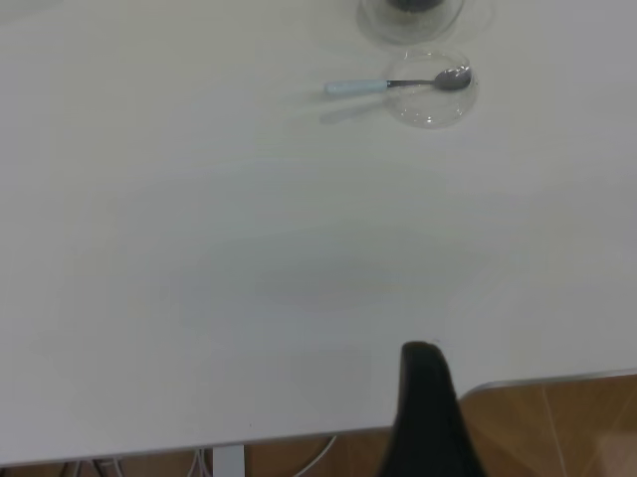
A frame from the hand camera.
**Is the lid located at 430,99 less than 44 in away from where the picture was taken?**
Yes

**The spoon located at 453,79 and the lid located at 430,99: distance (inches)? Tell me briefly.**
~1.2 in

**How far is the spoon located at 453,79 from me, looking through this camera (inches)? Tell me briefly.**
Roughly 22.7 in.

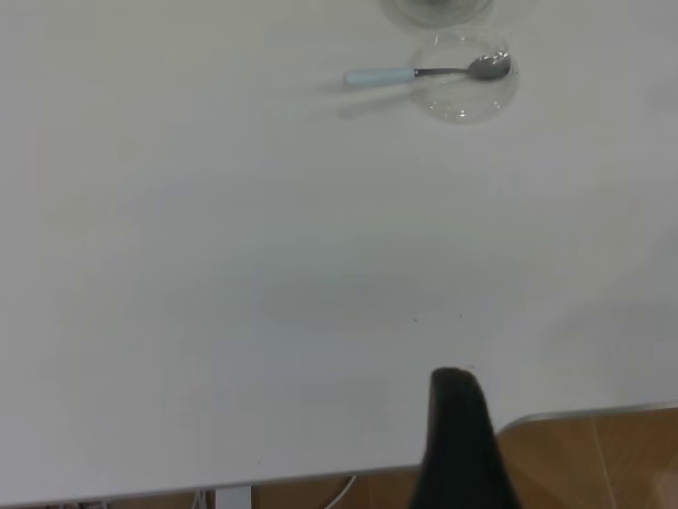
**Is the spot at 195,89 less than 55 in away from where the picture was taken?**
Yes

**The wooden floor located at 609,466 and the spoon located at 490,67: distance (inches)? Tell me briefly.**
~37.6 in

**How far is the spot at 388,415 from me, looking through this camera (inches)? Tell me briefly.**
Roughly 18.1 in.

